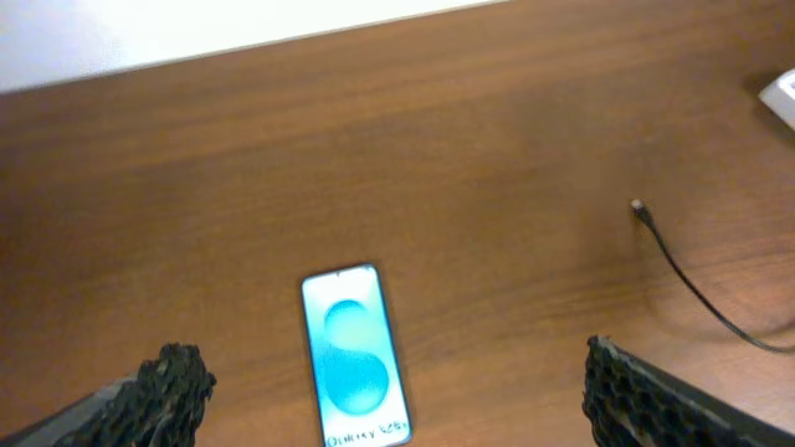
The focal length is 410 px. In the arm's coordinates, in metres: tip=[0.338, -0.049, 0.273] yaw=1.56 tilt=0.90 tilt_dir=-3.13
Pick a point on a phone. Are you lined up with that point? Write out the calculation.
Phone: pixel (363, 405)
Where the gripper would land if lowered straight down: (406, 402)
Gap right in the picture ~ -0.037 m
Gap up in the picture ~ -0.002 m
Picture right, in the arm's axes = (cos(yaw), sin(yaw)) = (cos(1.56), sin(1.56)) = (0.011, 1.000)
Picture up, in the arm's axes = (-sin(yaw), cos(yaw)) = (-1.000, 0.011)
Move = gap right * picture right + gap up * picture up = -0.037 * (0.011, 1.000) + (-0.002) * (-1.000, 0.011) = (0.002, -0.037) m
Target = tip + move = (0.338, -0.049) + (0.002, -0.037) = (0.340, -0.086) m
Length of the move = sqrt(0.002**2 + (-0.037)**2) = 0.037 m
Lined up (within 0.02 m)? 0.037 >= 0.02, so no
